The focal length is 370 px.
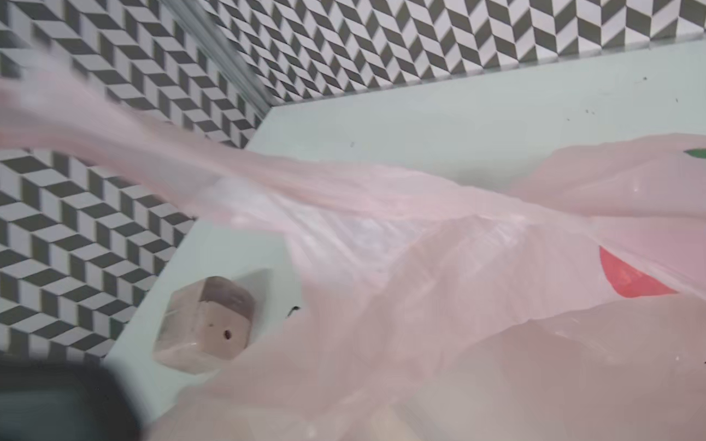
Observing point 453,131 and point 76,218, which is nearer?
point 453,131

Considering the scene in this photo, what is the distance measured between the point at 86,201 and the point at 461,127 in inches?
20.50

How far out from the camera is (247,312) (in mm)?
428

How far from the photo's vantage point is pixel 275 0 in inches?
21.34

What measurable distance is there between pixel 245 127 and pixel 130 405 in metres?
0.710

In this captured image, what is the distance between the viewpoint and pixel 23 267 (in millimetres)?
556

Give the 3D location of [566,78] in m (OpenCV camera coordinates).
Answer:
(0.228, -0.142, 0.371)

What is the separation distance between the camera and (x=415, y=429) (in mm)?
253

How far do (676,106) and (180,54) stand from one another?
0.679 m

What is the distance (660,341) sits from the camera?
0.625ft

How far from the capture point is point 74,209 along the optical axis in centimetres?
59.4

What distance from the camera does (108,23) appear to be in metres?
0.627

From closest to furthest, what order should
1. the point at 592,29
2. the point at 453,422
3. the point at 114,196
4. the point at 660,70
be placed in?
the point at 453,422 < the point at 660,70 < the point at 592,29 < the point at 114,196

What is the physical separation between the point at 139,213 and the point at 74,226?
0.078 m

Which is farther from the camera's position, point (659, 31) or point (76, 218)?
point (76, 218)

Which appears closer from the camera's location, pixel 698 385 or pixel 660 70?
pixel 698 385

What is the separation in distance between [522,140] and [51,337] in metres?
0.640

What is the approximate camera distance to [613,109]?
31.7 cm

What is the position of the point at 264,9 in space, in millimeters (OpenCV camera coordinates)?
(-106, -256, 563)

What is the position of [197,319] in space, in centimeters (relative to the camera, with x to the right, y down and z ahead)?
(-14.5, 9.4, 38.6)

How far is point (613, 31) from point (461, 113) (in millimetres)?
175

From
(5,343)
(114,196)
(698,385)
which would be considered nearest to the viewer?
(698,385)

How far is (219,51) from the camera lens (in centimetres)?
68.2
